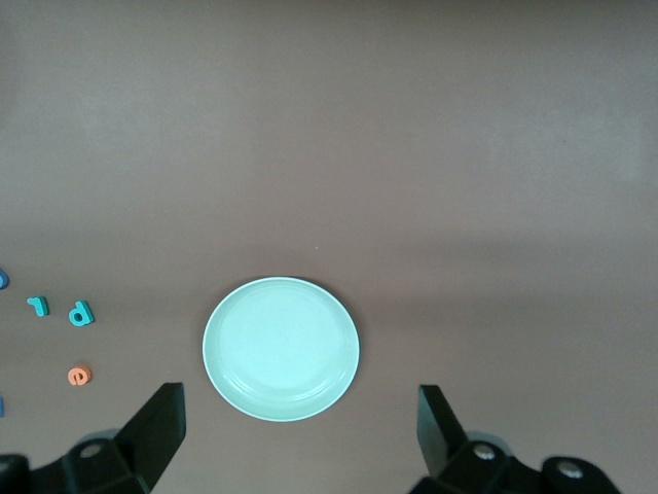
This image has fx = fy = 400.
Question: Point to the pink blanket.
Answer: I don't see a pink blanket.

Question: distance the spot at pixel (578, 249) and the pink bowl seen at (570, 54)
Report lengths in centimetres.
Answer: I don't see the pink bowl anywhere in the frame.

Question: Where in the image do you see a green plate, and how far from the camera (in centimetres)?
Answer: (280, 349), 52.6 centimetres

